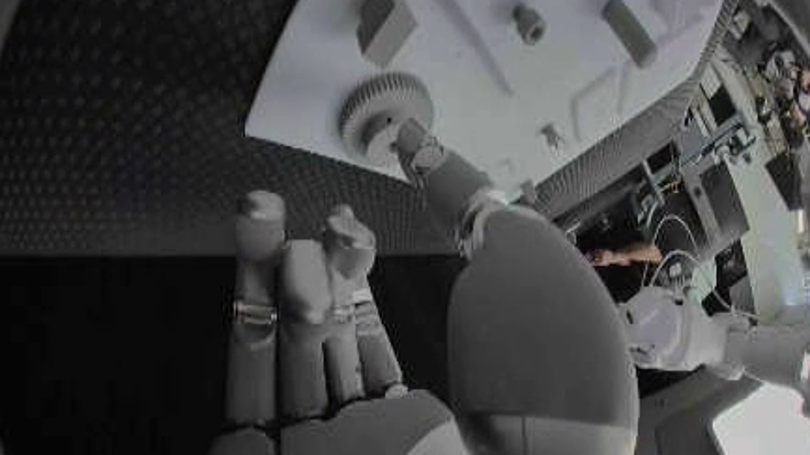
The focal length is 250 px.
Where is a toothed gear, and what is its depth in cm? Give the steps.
Location: (373, 117)
Endpoints: (349, 153), (420, 81)
Size in the image = sqrt((420 - 349)**2 + (153 - 81)**2) = 101 px
Actual size ~ 5.5 cm
Distance from the camera = focal length * actual size / size in the image = 250 * 5.5 / 101 = 13.6 cm
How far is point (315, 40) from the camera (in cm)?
9.6
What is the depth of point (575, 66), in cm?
15.2
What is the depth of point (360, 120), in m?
0.134
